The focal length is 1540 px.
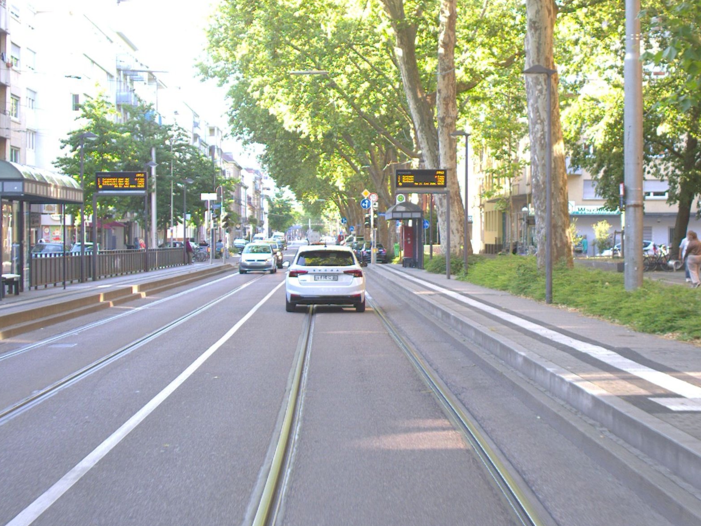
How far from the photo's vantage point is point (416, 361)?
19412 mm

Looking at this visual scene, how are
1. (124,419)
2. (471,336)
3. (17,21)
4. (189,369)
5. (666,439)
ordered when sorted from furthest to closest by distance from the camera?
(17,21) > (471,336) > (189,369) > (124,419) > (666,439)

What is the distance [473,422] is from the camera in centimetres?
1316

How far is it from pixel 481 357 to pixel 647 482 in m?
10.4

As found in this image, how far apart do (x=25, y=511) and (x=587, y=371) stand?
21.7ft

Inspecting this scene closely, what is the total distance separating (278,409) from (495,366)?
4225 millimetres

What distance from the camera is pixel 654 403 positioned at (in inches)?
439

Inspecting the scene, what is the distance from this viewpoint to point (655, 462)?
31.0ft

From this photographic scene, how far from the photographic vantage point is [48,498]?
8.86 m

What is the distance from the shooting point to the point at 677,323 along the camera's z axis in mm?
19786

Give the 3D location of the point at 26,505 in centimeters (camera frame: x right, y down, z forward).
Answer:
(-182, 136, 864)

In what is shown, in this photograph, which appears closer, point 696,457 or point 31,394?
point 696,457

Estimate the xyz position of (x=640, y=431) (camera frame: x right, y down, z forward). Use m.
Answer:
(1.91, 1.10, 10.19)

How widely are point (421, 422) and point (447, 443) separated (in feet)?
4.39

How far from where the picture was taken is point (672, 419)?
33.2 ft

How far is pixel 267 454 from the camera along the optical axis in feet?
35.7

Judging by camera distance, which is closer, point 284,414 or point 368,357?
point 284,414

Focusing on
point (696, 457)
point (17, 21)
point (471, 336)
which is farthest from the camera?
point (17, 21)

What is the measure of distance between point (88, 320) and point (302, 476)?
18.9 meters

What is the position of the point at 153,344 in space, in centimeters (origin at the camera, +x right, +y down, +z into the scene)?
(-285, 117, 2226)

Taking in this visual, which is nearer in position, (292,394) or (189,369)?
(292,394)

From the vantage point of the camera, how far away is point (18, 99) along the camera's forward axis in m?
79.0

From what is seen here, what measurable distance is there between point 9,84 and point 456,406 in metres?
64.9
